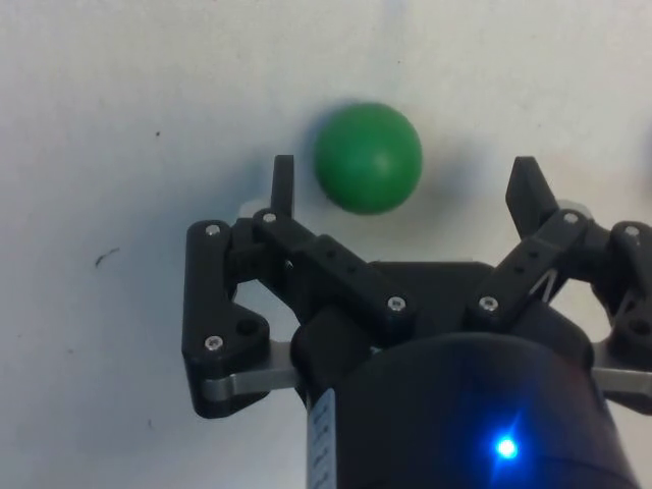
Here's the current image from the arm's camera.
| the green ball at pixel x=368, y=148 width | 0.041 metres |
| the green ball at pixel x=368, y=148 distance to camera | 0.227 metres |
